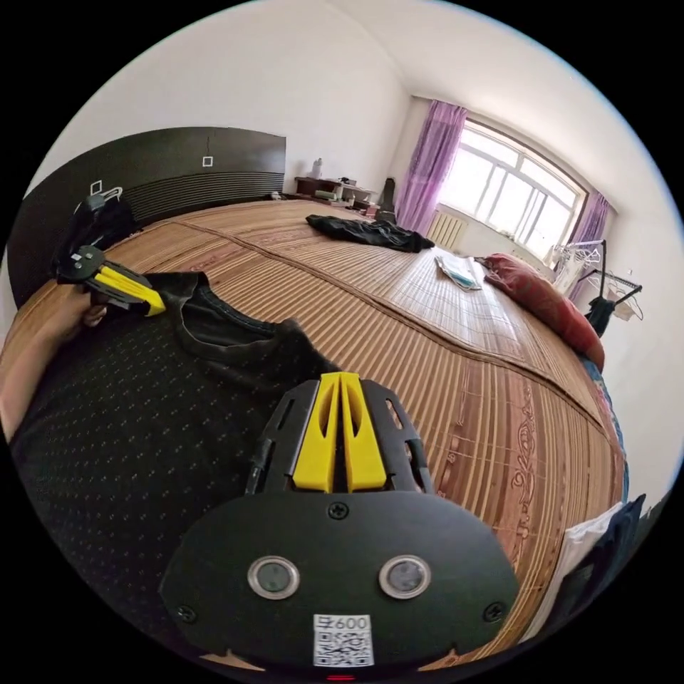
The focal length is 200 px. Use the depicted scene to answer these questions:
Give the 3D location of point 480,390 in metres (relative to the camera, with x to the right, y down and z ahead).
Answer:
(0.208, 0.060, 0.260)

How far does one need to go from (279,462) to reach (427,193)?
394.2cm

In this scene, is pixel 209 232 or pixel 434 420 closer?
pixel 434 420

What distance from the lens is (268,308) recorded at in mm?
292

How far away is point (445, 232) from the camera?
2.99m

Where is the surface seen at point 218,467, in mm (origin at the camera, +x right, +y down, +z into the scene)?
(-107, 99, 133)

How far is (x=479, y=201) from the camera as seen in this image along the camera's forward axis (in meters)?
2.39

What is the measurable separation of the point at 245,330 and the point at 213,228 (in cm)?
60.9

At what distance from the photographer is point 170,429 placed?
0.14 meters

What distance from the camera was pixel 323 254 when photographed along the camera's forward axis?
49.2 centimetres

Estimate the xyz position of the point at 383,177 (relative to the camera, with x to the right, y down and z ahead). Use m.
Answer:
(0.690, -3.026, 2.682)

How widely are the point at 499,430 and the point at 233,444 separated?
12.35 inches

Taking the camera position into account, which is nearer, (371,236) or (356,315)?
(356,315)

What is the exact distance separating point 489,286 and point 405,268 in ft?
1.30

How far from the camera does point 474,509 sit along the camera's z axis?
0.14 meters

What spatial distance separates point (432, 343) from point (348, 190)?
205.9 cm

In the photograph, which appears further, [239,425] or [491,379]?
[491,379]

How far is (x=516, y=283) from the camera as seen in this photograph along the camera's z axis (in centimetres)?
59.0

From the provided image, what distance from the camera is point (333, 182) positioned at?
4.721 feet

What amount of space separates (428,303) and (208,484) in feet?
1.56

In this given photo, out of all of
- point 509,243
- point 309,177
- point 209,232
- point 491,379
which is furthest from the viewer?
point 509,243

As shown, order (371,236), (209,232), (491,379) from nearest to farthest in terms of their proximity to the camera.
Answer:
1. (491,379)
2. (209,232)
3. (371,236)

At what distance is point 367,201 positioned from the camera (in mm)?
1975
